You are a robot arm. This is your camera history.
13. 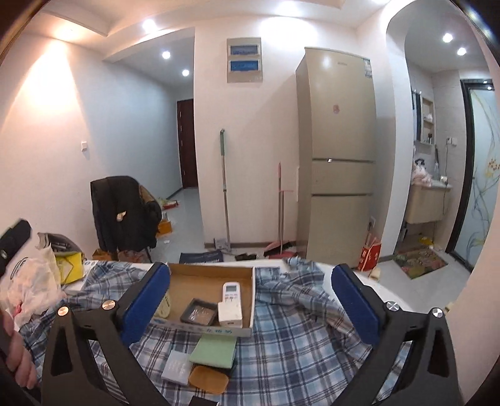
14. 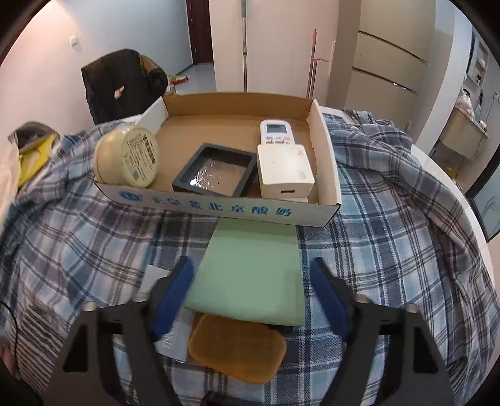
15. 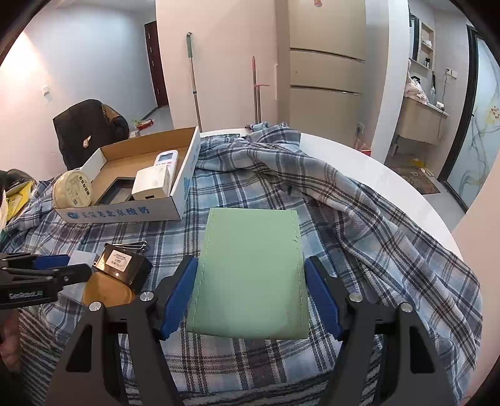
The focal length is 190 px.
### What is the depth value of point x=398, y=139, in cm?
157.7cm.

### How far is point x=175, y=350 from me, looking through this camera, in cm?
11.6cm.

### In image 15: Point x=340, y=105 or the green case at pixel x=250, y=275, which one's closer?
The green case at pixel x=250, y=275.

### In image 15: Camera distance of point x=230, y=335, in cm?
8.7cm.

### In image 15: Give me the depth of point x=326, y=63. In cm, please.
83.2cm.

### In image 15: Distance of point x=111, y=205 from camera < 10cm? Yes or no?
No.

